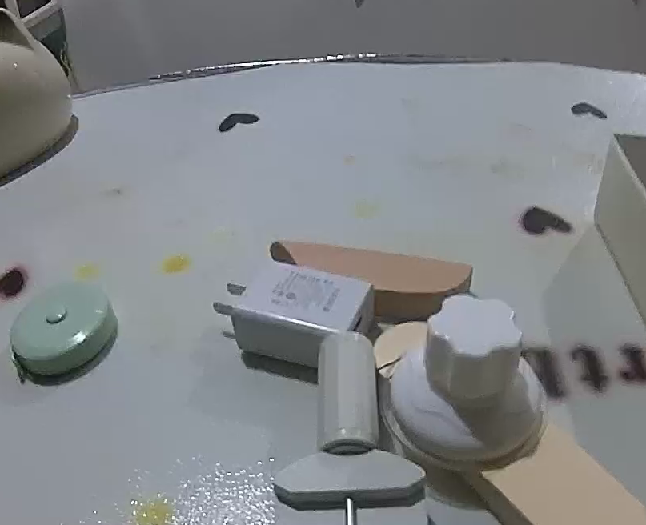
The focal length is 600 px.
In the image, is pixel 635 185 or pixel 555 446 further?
pixel 635 185

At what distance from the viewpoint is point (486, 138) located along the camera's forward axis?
0.377 metres

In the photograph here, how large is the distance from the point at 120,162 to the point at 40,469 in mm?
240

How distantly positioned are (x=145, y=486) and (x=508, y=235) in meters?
0.205

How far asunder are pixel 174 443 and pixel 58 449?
4.9cm

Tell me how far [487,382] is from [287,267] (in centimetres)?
10.2

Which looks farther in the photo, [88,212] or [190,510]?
[88,212]

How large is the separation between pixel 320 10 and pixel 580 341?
3.102ft

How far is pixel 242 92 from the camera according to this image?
464mm

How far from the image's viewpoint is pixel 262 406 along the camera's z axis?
0.217 meters

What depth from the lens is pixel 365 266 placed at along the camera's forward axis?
0.831 feet

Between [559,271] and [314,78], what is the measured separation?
0.933ft

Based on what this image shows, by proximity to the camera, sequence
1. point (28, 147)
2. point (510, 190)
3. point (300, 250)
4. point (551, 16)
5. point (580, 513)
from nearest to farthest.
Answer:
1. point (580, 513)
2. point (300, 250)
3. point (510, 190)
4. point (28, 147)
5. point (551, 16)

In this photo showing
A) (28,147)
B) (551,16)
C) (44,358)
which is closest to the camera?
(44,358)

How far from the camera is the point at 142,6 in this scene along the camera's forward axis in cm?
102.6

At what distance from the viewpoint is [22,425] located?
0.722 ft

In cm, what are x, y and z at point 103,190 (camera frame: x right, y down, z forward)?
(-13.8, -5.1, 36.3)

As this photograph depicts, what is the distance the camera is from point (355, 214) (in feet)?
1.025

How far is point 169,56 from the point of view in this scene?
1085 millimetres

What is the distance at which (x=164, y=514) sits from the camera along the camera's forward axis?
183mm

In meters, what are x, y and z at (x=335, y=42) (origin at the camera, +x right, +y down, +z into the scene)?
(0.019, -0.416, 1.064)

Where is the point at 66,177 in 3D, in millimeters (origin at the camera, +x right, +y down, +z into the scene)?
(-176, -66, 386)

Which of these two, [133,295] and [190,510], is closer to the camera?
[190,510]
